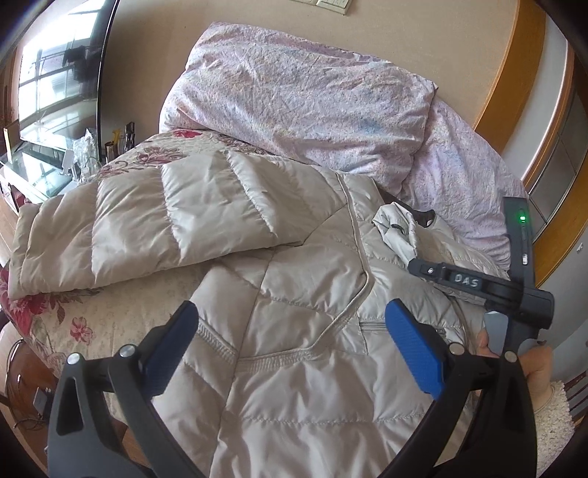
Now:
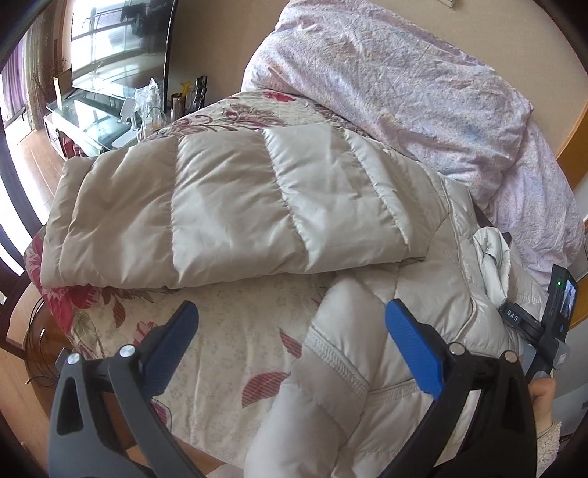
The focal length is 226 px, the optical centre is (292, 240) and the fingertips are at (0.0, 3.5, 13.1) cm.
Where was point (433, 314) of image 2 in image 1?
[307, 290]
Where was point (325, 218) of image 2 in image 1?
[193, 223]
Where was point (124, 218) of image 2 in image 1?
[62, 244]
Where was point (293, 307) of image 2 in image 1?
[180, 297]
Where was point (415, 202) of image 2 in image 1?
[298, 199]
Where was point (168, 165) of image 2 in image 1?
[90, 203]
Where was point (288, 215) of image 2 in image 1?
[168, 226]
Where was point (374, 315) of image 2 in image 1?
[237, 292]
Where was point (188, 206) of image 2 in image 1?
[101, 230]
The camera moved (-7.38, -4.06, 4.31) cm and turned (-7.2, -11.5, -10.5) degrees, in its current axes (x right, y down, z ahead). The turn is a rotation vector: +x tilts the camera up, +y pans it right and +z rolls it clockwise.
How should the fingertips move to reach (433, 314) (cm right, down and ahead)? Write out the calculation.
Match in image 1: (307, 290)
Lens distortion: too large to triangulate
Depth by eye ≈ 16.6 cm
Right of the camera ≈ 12.6 cm
Down from the camera ≈ 6.7 cm
From the fingertips = (right, down, depth) − fingertips = (12.6, 6.7, 16.6) − (0.0, 3.5, 13.1) = (12.6, 3.2, 3.5) cm
Between the fingers? no
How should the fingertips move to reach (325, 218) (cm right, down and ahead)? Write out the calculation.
Match in image 1: (193, 223)
Lens distortion: too large to triangulate
Depth by eye ≈ 17.8 cm
Right of the camera = (x − centre x) × depth / focal length = (325 − 292) × 17.8 / 226 = 2.6 cm
Down from the camera = (y − centre y) × depth / focal length = (218 − 240) × 17.8 / 226 = -1.7 cm
From the fingertips = (right, down, depth) − fingertips = (2.6, -1.7, 17.8) − (0.0, 3.5, 13.1) = (2.6, -5.2, 4.7) cm
Between the fingers? no
